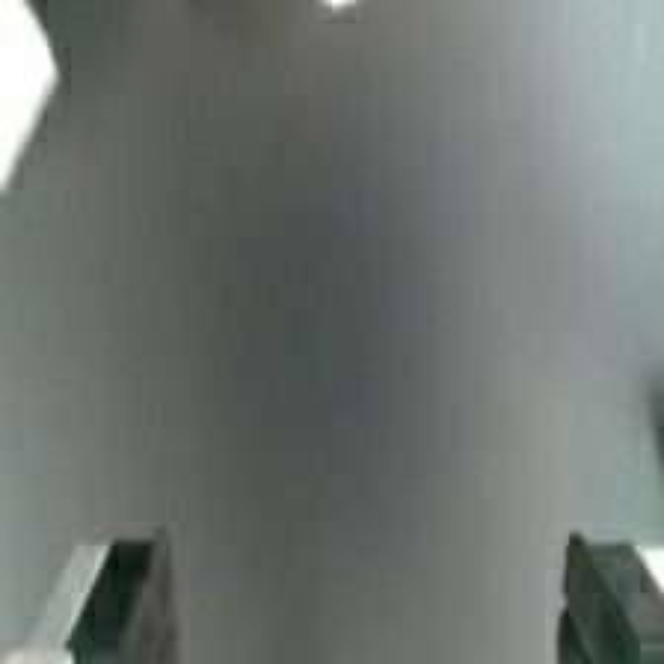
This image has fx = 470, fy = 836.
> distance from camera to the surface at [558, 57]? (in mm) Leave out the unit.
170
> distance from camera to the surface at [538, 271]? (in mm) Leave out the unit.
172
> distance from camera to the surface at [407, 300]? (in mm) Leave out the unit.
172
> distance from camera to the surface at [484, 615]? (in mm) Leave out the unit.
173
